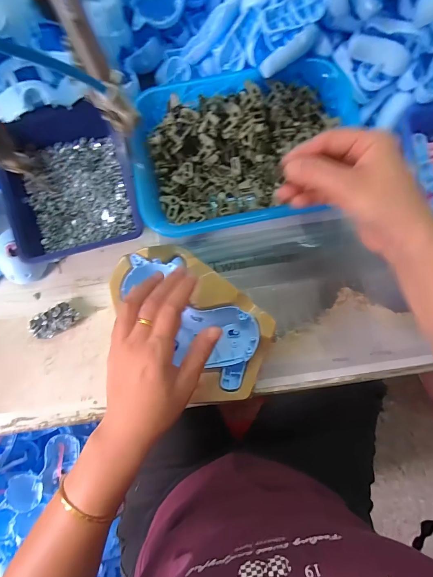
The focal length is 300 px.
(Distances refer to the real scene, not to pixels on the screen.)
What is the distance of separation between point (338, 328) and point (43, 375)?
0.365 metres

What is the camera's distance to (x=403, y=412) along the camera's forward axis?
99.0cm

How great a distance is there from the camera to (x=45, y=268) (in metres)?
0.385

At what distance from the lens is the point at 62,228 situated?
15.15 inches

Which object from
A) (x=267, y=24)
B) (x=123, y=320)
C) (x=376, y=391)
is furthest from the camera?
(x=376, y=391)

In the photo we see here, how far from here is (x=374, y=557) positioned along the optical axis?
18.2 cm

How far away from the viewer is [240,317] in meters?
0.325

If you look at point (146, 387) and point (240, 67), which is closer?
point (146, 387)

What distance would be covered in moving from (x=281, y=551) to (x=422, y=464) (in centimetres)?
105.3

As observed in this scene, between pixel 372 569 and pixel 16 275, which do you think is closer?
pixel 372 569

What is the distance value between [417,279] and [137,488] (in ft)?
1.440

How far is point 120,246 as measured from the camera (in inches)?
15.51

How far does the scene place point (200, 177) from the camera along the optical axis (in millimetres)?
391

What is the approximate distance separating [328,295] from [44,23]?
0.440 m

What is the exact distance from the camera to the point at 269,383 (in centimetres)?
35.8

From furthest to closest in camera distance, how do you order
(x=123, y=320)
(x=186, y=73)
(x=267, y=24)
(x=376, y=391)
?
(x=376, y=391)
(x=186, y=73)
(x=267, y=24)
(x=123, y=320)

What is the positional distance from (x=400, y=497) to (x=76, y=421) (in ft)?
3.503

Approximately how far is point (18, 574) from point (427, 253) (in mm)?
421

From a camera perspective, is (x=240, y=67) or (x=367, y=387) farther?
(x=367, y=387)

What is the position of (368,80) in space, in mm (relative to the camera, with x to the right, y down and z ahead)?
(171, -232, 370)

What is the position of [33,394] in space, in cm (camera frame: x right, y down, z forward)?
(-22.6, 13.2, 35.8)

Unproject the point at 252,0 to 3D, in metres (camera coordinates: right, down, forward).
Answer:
(0.040, -0.314, 0.367)

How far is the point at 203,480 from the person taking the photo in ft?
1.220
